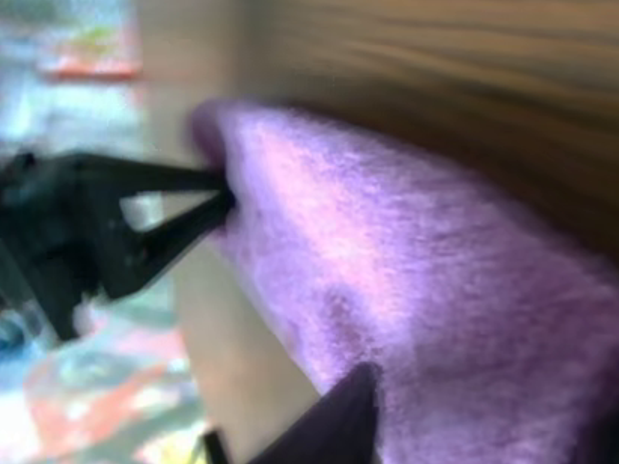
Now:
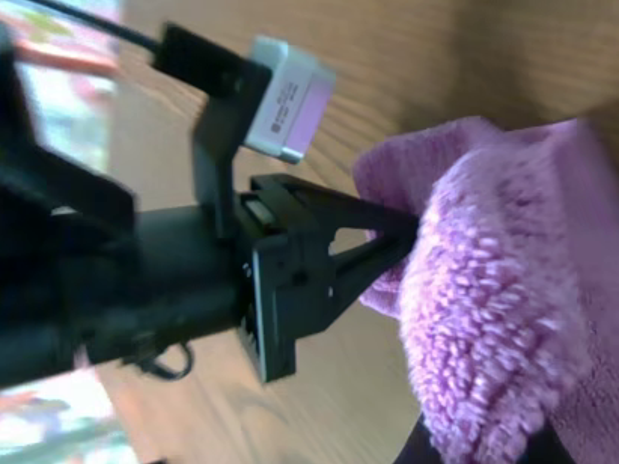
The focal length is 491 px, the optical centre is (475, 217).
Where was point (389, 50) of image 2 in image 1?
[227, 4]
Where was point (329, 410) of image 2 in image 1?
[268, 392]
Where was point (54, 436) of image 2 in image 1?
[189, 400]
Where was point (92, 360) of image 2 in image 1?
moved
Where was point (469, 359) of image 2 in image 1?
moved
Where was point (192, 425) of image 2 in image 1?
[220, 399]
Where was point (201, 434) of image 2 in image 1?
[225, 407]
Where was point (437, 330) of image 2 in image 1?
moved
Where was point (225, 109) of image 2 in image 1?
moved
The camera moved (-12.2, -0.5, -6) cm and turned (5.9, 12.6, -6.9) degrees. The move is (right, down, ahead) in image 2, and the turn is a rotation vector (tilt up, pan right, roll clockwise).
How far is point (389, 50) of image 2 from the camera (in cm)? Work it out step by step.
Same point in image 1: (227, 4)
Lens distortion: small
Corrected for the turn = (227, 4) rotated by (-5.9, -12.6, 6.9) degrees = (117, -1)
Parallax in x = 117 - 389 = -272 px
Pixels from centre = 117 - 475 = -358 px
Depth = (focal length × move right - pixels from centre × move ahead) / parallax = (491 × (-12.2) - (-358) × (-6)) / (-272) = (-5990.2 - 2148) / (-272) = -8138.2 / (-272) = 29.9 cm
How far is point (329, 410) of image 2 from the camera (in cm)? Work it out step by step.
Same point in image 1: (268, 392)
Lens distortion: small
Corrected for the turn = (268, 392) rotated by (-5.9, -12.6, 6.9) degrees = (84, 442)
Parallax in x = 84 - 329 = -245 px
Pixels from centre = 84 - 475 = -391 px
Depth = (focal length × move right - pixels from centre × move ahead) / parallax = (491 × (-12.2) - (-391) × (-6)) / (-245) = (-5990.2 - 2346) / (-245) = -8336.2 / (-245) = 34.0 cm
